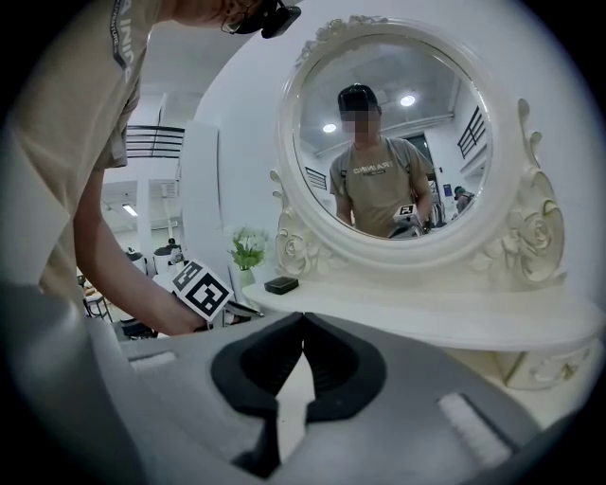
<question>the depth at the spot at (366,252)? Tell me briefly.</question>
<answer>Close to 25.5 cm.</answer>
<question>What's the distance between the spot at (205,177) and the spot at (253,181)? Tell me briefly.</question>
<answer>About 59.0 cm apart.</answer>
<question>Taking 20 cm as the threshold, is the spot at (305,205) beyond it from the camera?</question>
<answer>Yes.</answer>
